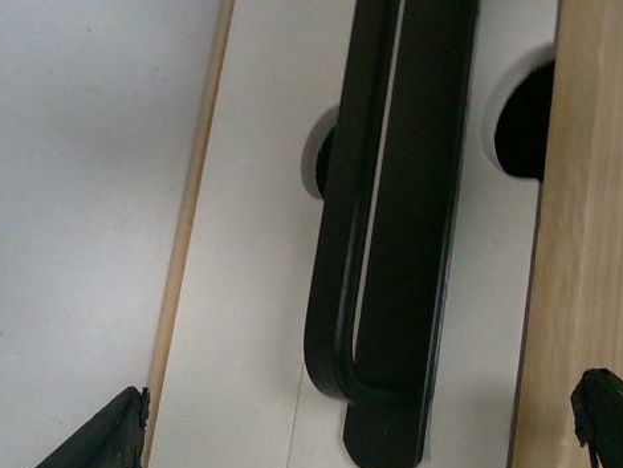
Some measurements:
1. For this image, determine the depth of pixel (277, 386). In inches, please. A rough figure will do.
8 inches
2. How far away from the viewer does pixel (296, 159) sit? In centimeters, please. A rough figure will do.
24 centimeters
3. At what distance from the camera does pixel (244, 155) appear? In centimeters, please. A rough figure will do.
28 centimeters
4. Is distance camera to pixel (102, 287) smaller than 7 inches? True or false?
False
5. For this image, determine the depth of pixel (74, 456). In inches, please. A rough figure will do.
3 inches
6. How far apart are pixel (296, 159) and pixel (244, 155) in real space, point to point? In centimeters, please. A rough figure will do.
5 centimeters
